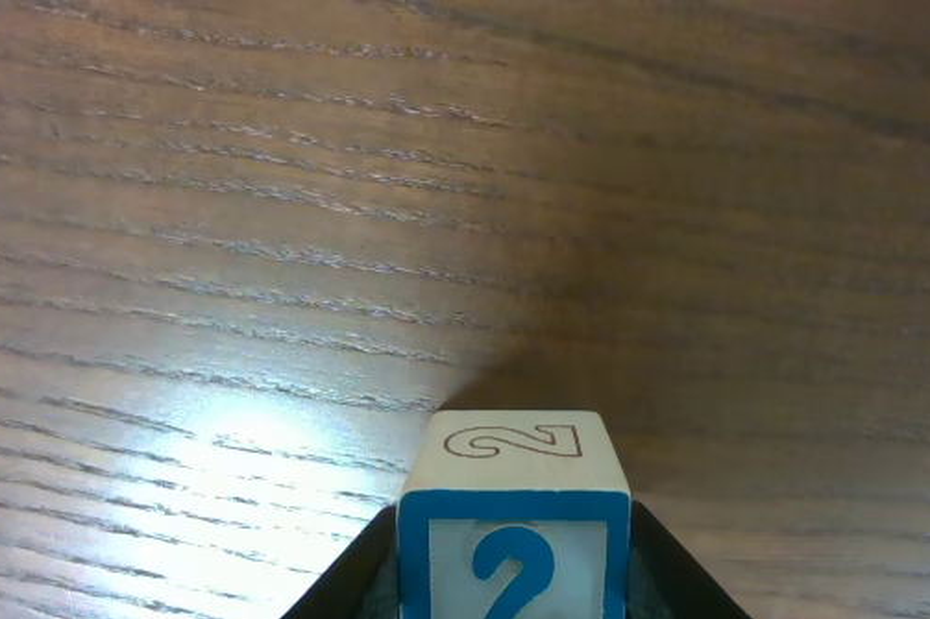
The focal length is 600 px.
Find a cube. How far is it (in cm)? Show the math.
Position in the image: (514, 507)
Edges: (398, 538), (627, 538)
Size in pixels = 627 - 398 = 229 px
True size ≈ 3.0 cm
Distance from the camera = focal length · true size / size in pixels = 600 · 3.0 / 229 = 7.9 cm
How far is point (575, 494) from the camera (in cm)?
7.7
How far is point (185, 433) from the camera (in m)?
0.11
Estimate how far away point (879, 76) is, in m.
0.09
